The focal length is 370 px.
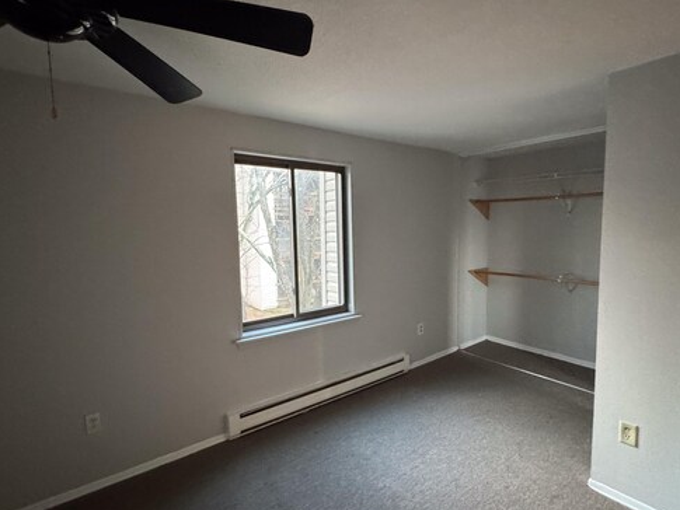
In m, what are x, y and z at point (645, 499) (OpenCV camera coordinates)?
(1.51, 1.21, 1.74)

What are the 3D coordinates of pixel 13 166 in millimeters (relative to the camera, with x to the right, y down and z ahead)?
(-1538, -420, 1830)

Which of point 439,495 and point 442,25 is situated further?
point 439,495

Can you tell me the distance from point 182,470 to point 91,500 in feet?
1.44

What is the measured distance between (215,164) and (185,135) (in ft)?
0.76

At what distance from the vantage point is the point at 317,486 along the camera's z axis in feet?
6.64

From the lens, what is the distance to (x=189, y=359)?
7.76 ft

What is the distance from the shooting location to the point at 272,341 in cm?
270

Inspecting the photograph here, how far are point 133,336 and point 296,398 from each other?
1211 mm

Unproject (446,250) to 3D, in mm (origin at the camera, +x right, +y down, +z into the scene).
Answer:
(1140, -49, 3866)

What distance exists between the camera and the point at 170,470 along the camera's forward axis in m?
2.23

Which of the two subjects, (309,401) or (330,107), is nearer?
(330,107)

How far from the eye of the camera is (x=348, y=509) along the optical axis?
1.85 m

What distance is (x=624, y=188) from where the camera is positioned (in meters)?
1.73

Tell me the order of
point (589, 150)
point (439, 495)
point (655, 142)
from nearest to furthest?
1. point (655, 142)
2. point (439, 495)
3. point (589, 150)

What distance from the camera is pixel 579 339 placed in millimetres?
3544

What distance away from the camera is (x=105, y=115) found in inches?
80.9

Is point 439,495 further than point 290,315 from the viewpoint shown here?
No

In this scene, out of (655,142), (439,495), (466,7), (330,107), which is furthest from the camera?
(330,107)

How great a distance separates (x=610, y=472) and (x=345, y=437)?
1.51 meters

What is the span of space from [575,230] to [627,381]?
2154 millimetres

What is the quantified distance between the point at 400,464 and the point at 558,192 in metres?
3.00

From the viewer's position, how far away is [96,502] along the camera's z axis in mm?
1986
